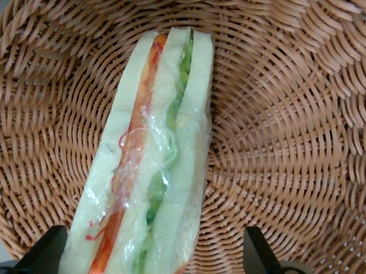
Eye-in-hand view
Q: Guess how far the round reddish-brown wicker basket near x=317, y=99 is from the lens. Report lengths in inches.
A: 7.5 inches
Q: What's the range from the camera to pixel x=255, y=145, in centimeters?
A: 20.8 centimeters
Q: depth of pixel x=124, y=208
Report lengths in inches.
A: 5.0 inches
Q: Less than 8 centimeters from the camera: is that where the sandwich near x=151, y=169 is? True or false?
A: false
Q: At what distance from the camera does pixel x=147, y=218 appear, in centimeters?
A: 12.6 centimeters
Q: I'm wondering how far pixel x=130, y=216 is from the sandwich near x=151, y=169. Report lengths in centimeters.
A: 2.3 centimeters
